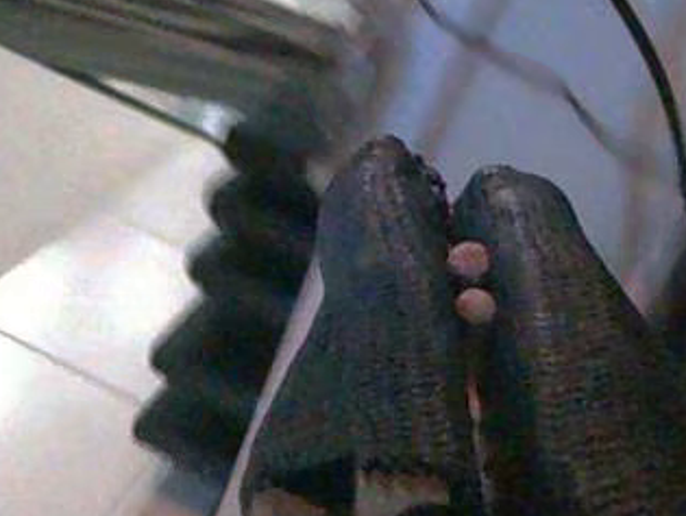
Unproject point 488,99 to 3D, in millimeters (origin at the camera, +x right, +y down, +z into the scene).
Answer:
(89, -96, 524)

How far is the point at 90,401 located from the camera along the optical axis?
93.6 centimetres

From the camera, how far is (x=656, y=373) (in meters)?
0.066

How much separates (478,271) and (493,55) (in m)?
0.452

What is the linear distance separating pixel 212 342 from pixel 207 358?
0.58 inches

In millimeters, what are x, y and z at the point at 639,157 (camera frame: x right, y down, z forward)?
(175, -59, 509)

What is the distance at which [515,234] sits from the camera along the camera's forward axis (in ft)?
0.263

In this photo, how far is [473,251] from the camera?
0.269 feet

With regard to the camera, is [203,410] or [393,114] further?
[203,410]

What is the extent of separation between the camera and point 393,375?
6.4 centimetres

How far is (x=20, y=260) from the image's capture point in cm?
106.5

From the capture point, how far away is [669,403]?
0.211ft

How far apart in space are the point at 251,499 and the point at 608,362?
0.028m

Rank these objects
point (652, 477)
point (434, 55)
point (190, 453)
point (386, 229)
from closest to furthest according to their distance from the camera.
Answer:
1. point (652, 477)
2. point (386, 229)
3. point (434, 55)
4. point (190, 453)

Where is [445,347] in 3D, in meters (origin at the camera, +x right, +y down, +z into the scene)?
(0.008, 0.007, 0.068)

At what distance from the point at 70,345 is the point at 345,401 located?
0.973 m

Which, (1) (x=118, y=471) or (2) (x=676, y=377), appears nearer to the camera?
(2) (x=676, y=377)

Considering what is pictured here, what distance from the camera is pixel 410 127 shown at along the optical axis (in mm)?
546

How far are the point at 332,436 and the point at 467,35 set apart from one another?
475mm

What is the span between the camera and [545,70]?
502 mm

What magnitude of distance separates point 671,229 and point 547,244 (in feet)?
1.574

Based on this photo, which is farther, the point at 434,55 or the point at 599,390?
the point at 434,55

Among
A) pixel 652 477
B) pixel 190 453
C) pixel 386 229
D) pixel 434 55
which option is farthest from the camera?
pixel 190 453
